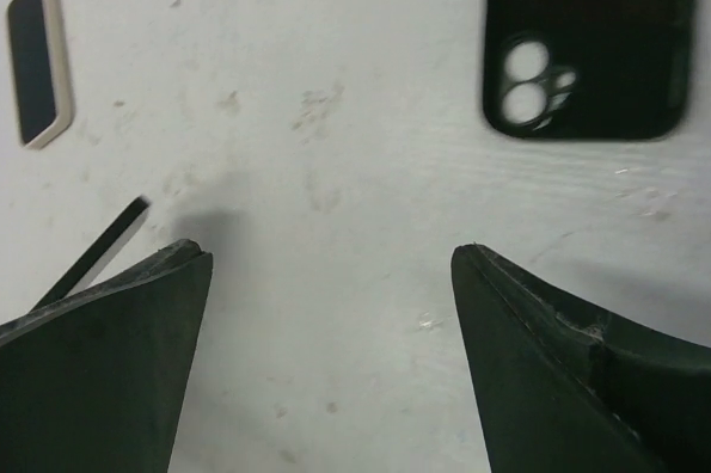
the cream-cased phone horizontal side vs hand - Left
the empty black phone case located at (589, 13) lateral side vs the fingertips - Right
